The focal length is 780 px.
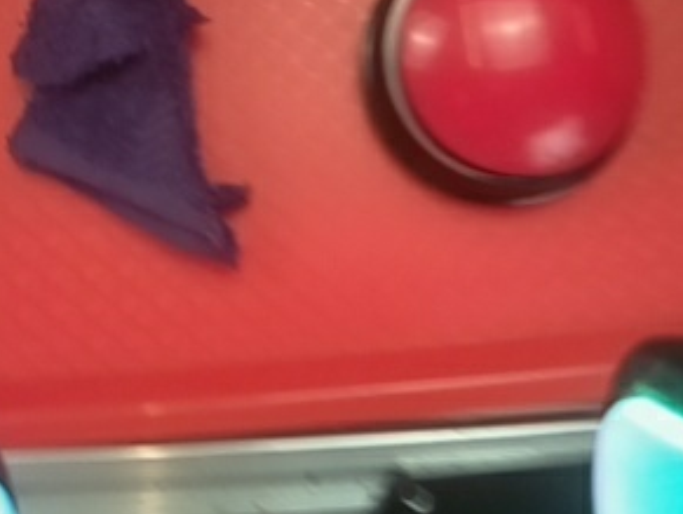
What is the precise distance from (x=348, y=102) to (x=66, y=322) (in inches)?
4.47

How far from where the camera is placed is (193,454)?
0.797 feet

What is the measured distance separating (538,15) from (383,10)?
0.148 ft

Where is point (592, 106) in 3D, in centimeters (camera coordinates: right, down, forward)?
(7.1, -4.2, 21.8)

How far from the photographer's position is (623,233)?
0.25 metres

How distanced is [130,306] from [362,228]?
0.254ft

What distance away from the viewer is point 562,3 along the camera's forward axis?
212mm

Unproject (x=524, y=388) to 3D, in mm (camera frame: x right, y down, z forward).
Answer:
(55, 40, 239)

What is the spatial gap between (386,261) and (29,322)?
0.376 feet

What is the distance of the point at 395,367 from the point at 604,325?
69 millimetres

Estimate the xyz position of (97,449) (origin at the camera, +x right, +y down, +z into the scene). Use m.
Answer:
(-0.075, 0.060, 0.241)

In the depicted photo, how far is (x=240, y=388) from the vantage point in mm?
241

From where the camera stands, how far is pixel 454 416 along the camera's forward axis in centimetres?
24.3

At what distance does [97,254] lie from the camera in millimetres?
244

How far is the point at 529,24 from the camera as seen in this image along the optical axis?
212 mm

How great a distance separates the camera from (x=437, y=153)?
225mm

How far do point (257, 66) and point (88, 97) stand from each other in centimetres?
5.4

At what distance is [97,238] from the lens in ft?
0.80
